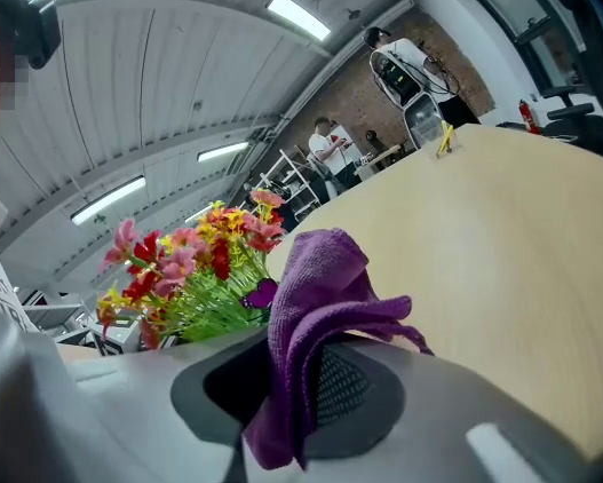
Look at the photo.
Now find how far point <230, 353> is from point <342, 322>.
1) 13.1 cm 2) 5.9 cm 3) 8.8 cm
2
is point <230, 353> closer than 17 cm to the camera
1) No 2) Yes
2
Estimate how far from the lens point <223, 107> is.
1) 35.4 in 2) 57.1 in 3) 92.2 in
3
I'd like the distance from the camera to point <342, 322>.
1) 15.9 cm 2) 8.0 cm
2
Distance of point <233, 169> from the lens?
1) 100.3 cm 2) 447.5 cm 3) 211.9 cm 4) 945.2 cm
2
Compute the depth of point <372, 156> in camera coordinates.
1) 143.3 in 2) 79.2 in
2
